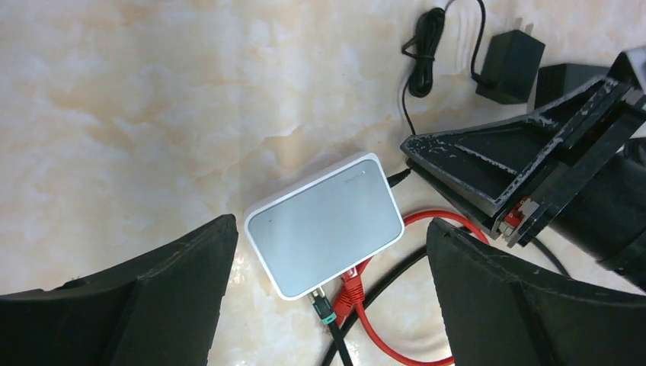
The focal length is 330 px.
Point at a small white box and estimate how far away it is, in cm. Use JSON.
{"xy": [328, 221], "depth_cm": 22.6}
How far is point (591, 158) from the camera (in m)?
0.171
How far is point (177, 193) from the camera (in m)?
0.215
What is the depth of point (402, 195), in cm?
27.0
